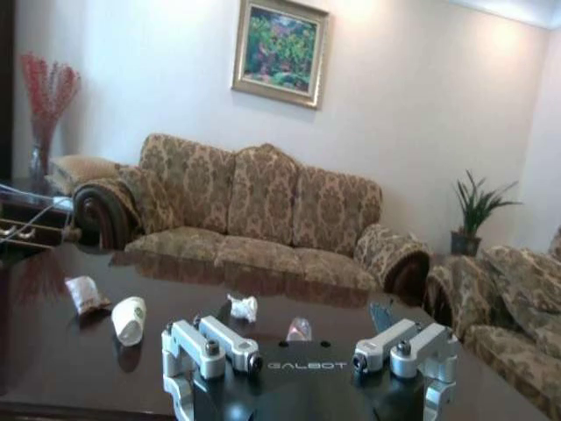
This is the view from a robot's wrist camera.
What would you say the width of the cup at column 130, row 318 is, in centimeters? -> The real width of the cup at column 130, row 318 is roughly 8.3 cm.
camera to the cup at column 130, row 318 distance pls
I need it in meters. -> Relative to the camera, the cup at column 130, row 318 sits at a depth of 0.726 m.
